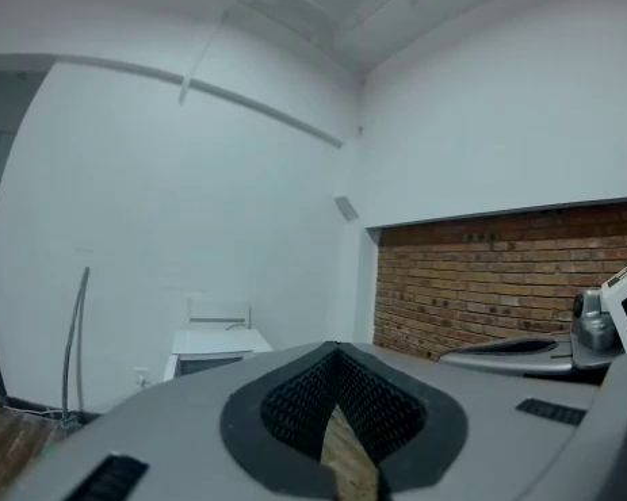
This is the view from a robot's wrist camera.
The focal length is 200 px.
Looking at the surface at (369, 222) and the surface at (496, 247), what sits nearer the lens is the surface at (496, 247).
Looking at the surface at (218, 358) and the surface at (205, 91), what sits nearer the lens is the surface at (218, 358).
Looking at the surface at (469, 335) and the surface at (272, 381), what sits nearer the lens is the surface at (272, 381).
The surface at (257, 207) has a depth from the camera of 49 inches.
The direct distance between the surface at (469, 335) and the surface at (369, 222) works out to 40 inches.
